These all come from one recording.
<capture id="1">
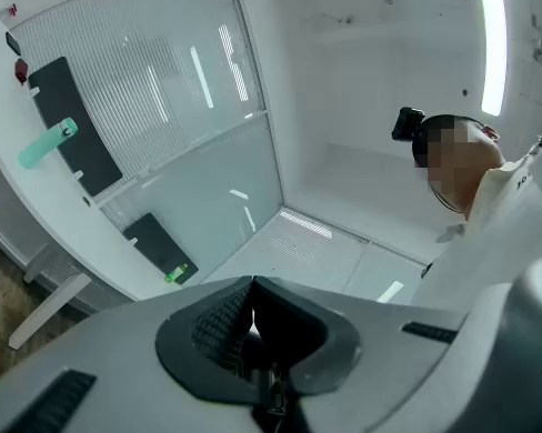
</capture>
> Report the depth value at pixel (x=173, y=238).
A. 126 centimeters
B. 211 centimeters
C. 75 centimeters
A. 126 centimeters
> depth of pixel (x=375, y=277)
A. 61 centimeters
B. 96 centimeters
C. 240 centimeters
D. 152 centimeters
D. 152 centimeters
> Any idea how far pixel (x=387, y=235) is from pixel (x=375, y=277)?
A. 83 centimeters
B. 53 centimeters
B. 53 centimeters
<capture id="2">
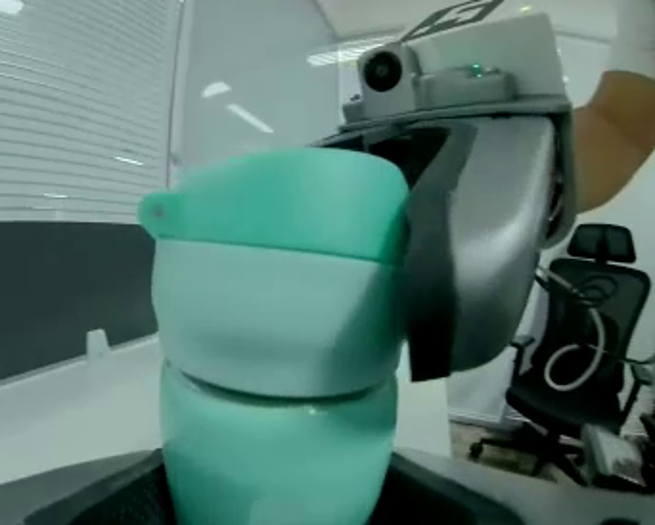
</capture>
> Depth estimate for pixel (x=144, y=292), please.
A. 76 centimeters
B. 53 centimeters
B. 53 centimeters
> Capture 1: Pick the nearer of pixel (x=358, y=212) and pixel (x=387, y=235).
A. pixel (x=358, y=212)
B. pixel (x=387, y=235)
B. pixel (x=387, y=235)
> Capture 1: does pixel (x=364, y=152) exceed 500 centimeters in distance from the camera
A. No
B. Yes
A. No
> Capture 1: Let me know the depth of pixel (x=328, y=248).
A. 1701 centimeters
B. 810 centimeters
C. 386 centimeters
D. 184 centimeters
D. 184 centimeters
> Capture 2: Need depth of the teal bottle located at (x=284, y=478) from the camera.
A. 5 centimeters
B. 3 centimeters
A. 5 centimeters
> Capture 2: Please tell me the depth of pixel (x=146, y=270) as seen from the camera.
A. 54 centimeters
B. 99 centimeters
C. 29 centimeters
A. 54 centimeters
